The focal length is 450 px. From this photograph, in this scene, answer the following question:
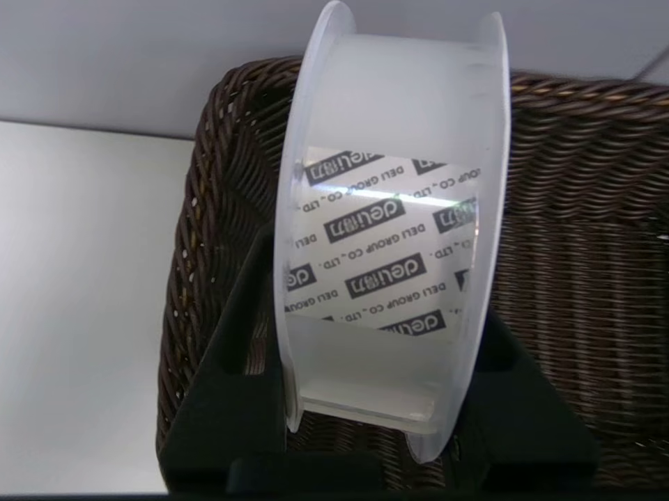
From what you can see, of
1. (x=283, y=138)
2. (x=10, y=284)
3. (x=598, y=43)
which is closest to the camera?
(x=598, y=43)

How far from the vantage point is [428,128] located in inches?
3.24

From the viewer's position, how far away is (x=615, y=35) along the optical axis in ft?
0.59

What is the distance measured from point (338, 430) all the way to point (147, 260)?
163 mm

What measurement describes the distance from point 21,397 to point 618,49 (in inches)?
14.47

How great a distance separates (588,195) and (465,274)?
235 mm

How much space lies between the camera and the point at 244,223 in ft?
0.75

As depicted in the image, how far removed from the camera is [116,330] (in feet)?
0.92

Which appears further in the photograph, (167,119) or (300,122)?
(167,119)

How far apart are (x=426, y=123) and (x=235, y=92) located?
0.496 ft

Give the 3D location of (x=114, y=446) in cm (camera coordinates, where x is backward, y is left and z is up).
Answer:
(-26.4, 13.4, -11.9)

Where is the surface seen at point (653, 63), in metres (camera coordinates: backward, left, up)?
(-0.193, -0.133, 0.078)

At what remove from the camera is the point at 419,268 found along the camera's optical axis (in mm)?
78

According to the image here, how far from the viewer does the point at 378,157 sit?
0.08m

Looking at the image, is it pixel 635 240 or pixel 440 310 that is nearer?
pixel 440 310

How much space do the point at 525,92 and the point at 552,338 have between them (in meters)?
0.15

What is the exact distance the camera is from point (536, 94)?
0.20 m

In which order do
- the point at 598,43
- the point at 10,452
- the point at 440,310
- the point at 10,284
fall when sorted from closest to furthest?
the point at 440,310 < the point at 598,43 < the point at 10,452 < the point at 10,284

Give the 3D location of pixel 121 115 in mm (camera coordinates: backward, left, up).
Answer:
(-292, 142, 90)

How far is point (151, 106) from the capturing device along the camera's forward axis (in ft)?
0.91

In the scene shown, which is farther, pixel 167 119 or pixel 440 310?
pixel 167 119

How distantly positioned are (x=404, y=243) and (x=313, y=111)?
0.100 feet

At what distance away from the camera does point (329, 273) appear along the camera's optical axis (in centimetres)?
8.0
